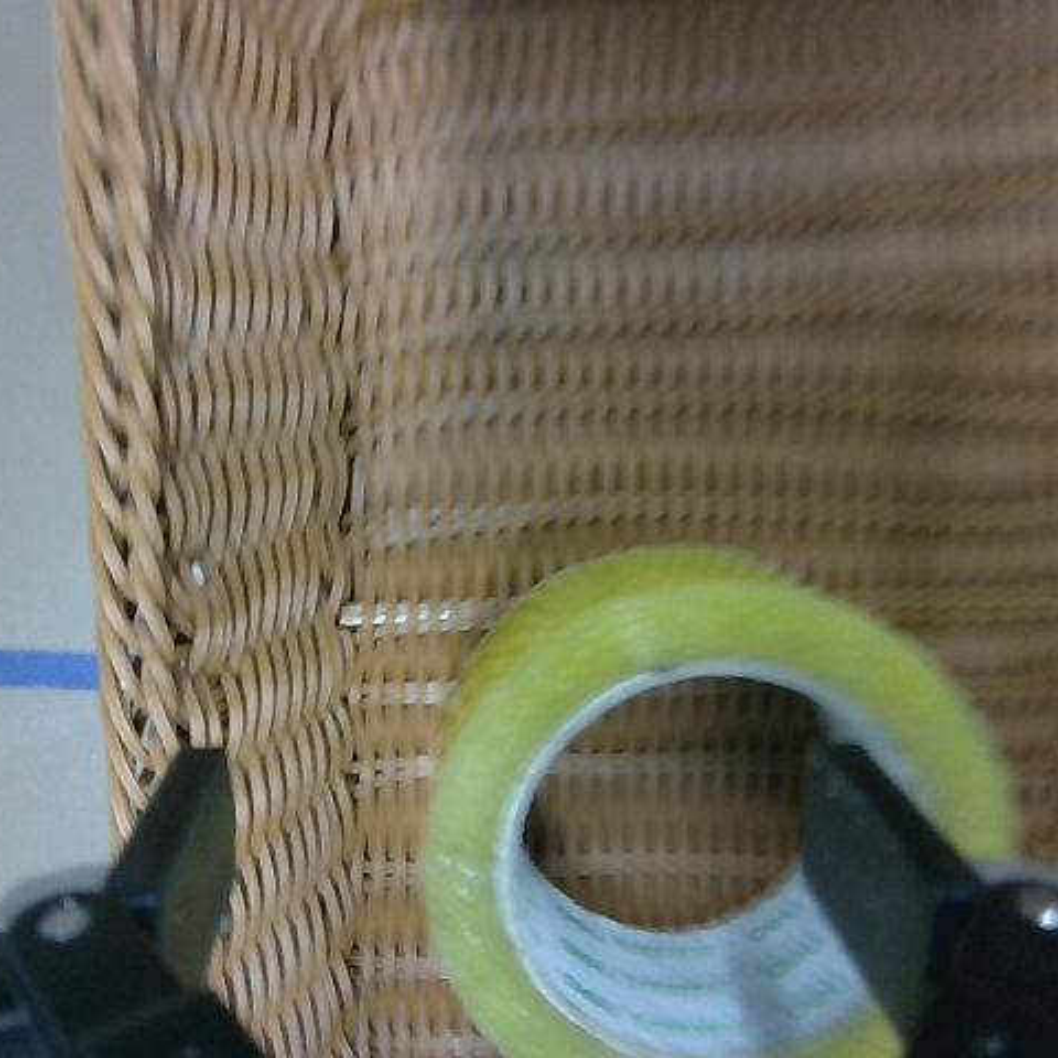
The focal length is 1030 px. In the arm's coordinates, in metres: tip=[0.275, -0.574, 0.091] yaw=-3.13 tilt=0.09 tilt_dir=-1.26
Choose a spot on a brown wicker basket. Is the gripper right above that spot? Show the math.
Brown wicker basket: pixel (472, 298)
Spot straight below the gripper: (513, 703)
Offset right in the picture ≈ -0.008 m
Offset up in the picture ≈ 0.081 m
Picture right, in the arm's axes = (cos(yaw), sin(yaw)) = (cos(-3.13), sin(-3.13)) = (-1.000, -0.012)
Picture up, in the arm's axes = (-sin(yaw), cos(yaw)) = (0.012, -1.000)
Move = offset right · picture right + offset up · picture up = -0.008 · (-1.000, -0.012) + 0.081 · (0.012, -1.000) = (0.009, -0.081) m
New position = tip + move = (0.275, -0.574) + (0.009, -0.081) = (0.284, -0.655) m
Length of the move = √(0.009² + (-0.081)²) = 0.081 m
Lined up (within 0.02 m)? 0.081 ≥ 0.02, so no
